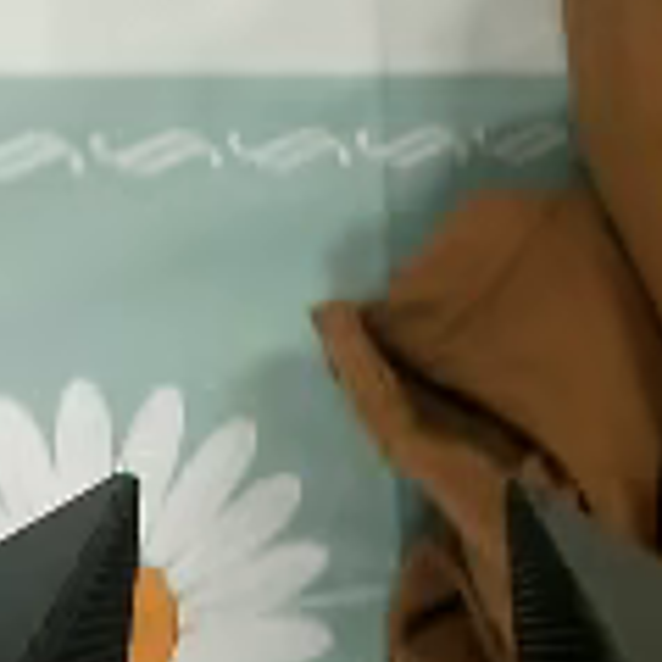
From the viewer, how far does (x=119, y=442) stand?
0.327 m

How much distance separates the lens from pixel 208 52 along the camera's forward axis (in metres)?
0.331

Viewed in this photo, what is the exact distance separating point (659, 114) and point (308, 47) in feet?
0.301

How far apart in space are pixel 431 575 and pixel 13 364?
0.399 feet

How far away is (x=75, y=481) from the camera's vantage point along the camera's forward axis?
12.71 inches

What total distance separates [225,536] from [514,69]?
147 mm

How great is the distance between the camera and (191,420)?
33.4cm

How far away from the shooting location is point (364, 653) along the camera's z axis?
353mm

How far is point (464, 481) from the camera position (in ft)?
1.111

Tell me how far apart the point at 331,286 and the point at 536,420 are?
0.064 m

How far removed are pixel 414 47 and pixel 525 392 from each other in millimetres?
96

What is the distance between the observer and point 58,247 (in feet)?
1.049

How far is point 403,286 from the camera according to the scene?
0.349m

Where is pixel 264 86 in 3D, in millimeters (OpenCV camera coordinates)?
(-17, -62, 337)

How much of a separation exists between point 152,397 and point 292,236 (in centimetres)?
5.4

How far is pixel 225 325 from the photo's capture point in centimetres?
33.6

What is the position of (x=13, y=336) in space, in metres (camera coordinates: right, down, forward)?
(-0.075, 0.001, 0.317)

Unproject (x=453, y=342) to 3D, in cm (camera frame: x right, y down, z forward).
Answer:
(3.2, 0.3, 35.0)
